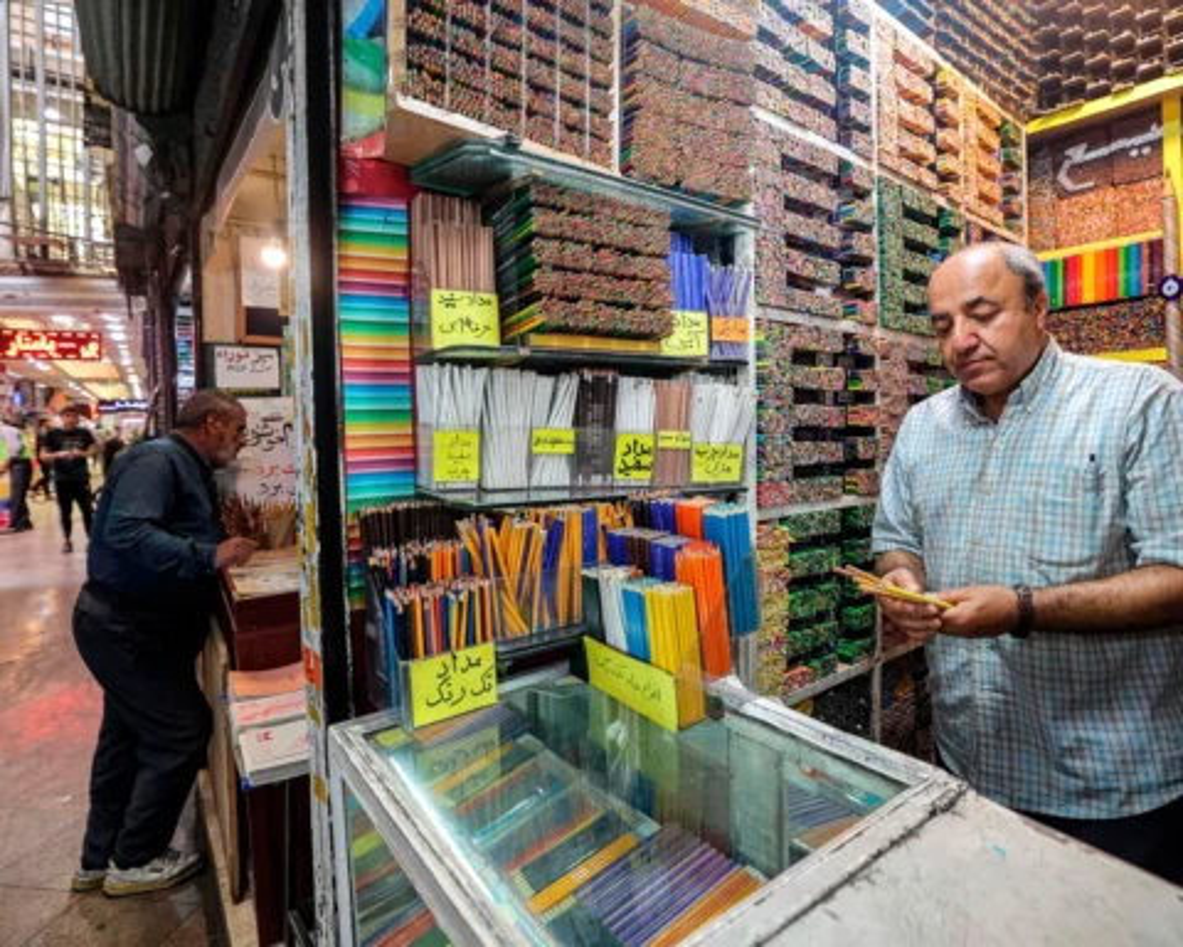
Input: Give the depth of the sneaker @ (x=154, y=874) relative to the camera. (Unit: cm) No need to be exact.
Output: 229cm.
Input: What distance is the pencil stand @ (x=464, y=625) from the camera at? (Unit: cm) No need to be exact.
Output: 128cm.
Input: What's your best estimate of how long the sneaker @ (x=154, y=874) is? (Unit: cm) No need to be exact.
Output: 28cm.
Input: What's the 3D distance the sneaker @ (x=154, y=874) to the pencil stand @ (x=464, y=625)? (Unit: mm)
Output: 1667mm.
